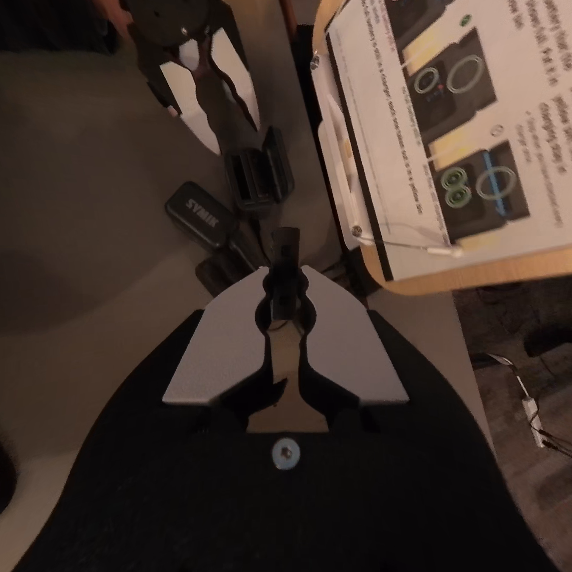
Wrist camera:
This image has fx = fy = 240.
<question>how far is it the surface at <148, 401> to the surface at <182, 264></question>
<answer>The distance is about 27.4 centimeters.</answer>
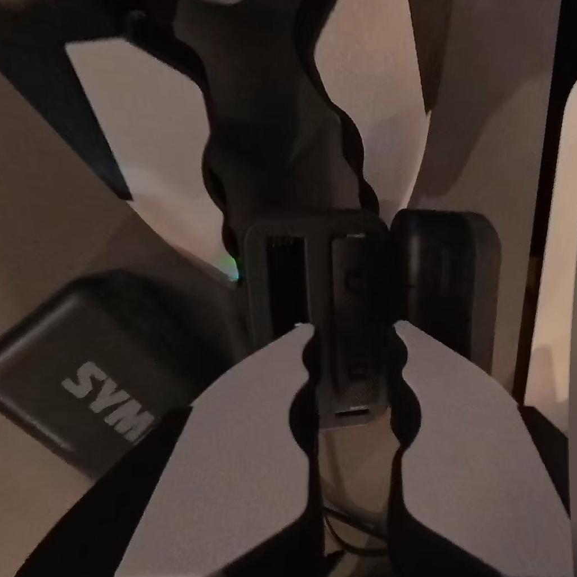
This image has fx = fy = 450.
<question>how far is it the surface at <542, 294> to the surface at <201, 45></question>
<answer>The distance is about 19.1 centimeters.</answer>
